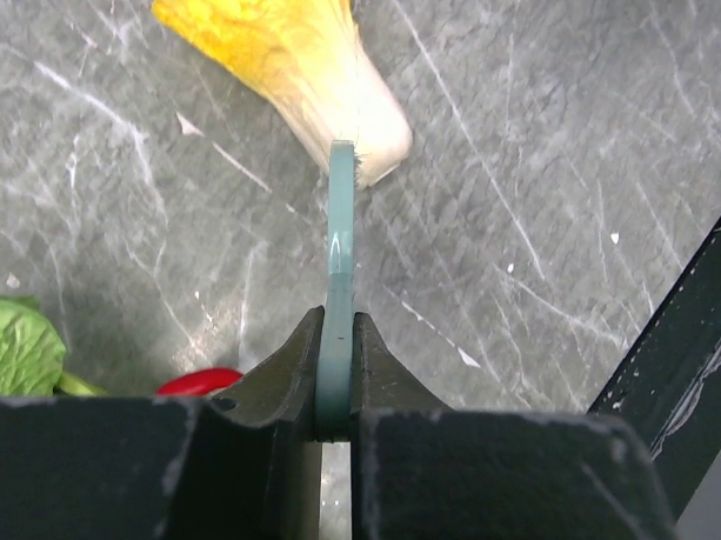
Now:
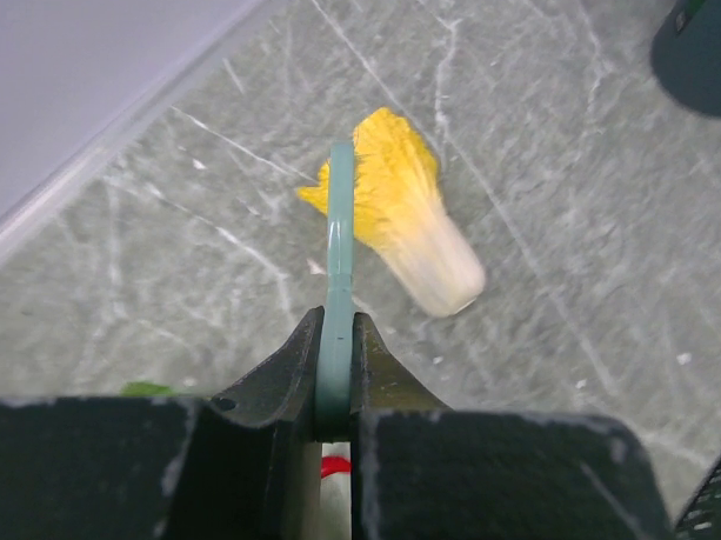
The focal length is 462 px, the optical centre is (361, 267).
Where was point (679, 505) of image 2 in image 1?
[599, 387]
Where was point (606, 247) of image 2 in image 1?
[546, 111]
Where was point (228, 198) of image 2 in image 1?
[50, 19]
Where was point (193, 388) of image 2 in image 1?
[21, 291]
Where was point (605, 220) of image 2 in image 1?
[546, 78]
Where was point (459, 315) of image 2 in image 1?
[376, 188]
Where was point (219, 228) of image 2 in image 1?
[39, 64]
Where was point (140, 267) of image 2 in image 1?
out of view
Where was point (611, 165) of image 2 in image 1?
[557, 10]
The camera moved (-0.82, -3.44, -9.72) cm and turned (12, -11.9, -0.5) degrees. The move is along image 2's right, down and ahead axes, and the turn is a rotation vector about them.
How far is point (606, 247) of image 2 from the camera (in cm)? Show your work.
In image 1: (546, 111)
Lens distortion: small
With the camera's turn undone = (546, 111) rotated by (-12, 11.9, 0.5) degrees = (658, 204)
Shift in x = 658 - 606 = 52 px
Pixels from centre = 658 - 361 = 297 px
Depth = (focal length · move right - pixels from centre · move ahead) / shift = (462 · (-0.82) - 297 · (-9.72)) / 52 = (-378.84 - (-2886.84)) / 52 = 2508 / 52 = 48.2 cm
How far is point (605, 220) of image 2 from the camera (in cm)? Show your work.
In image 1: (546, 78)
Lens distortion: small
With the camera's turn undone = (546, 78) rotated by (-12, 11.9, 0.5) degrees = (654, 172)
Shift in x = 654 - 605 = 49 px
Pixels from centre = 654 - 361 = 293 px
Depth = (focal length · move right - pixels from centre · move ahead) / shift = (462 · (-0.82) - 293 · (-9.72)) / 49 = (-378.84 - (-2847.96)) / 49 = 2469.12 / 49 = 50.4 cm
